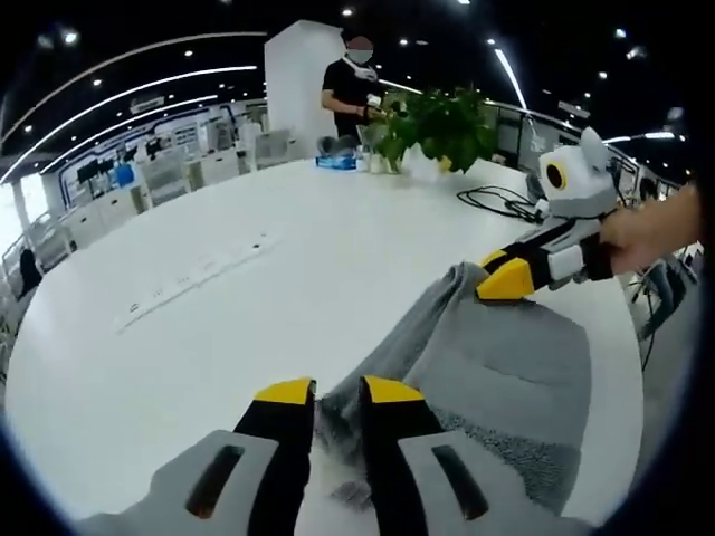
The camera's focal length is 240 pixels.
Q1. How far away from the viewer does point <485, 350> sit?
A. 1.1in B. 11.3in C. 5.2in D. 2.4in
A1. C. 5.2in

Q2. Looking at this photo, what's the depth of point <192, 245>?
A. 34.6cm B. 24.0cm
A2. A. 34.6cm

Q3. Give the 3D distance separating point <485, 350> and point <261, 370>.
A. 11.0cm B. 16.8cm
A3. B. 16.8cm

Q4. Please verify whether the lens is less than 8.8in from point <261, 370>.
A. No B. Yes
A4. B. Yes

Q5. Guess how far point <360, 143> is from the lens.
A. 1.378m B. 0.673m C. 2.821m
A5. B. 0.673m

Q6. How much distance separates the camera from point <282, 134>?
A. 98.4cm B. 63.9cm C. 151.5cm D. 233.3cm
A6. D. 233.3cm

